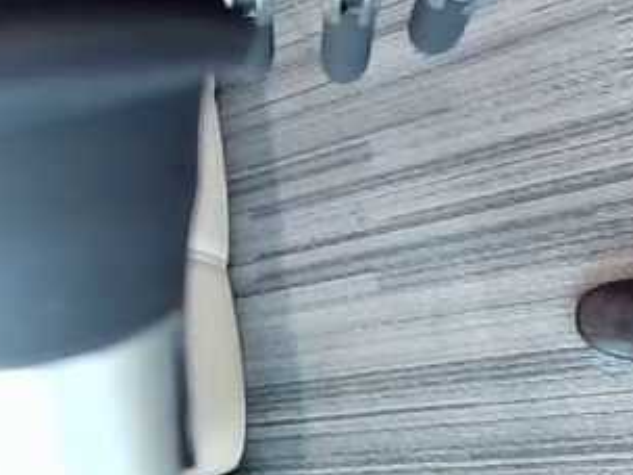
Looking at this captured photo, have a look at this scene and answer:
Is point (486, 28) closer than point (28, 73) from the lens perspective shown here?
No

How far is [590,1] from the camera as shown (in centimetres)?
56.5

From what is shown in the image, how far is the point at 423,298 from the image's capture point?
1.952 feet

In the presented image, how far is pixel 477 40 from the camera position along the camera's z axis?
600mm

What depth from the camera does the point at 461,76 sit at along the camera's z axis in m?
0.60

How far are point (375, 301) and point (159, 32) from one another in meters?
0.57

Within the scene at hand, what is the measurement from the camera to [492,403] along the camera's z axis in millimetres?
564

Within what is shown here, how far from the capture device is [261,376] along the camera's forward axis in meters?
0.65

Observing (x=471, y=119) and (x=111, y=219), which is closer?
(x=111, y=219)

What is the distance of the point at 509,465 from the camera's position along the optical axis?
0.56 meters

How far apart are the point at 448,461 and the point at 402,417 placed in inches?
2.05

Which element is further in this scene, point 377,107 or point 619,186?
point 377,107

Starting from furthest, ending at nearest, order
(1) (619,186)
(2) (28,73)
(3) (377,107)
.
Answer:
(3) (377,107) > (1) (619,186) > (2) (28,73)

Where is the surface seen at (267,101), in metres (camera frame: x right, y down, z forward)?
(-0.055, -0.151, 0.689)

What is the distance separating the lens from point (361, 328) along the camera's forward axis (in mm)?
615

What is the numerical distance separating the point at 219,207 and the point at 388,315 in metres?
0.20

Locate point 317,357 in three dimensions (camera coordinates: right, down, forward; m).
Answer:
(-0.001, 0.119, 0.630)

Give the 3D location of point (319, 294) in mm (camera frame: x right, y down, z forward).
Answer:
(1, 57, 636)

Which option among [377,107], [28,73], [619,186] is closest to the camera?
[28,73]

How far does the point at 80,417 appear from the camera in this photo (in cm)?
5.2

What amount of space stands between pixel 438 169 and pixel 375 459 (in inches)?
10.85

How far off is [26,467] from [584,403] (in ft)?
1.82

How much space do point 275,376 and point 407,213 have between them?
0.693 ft
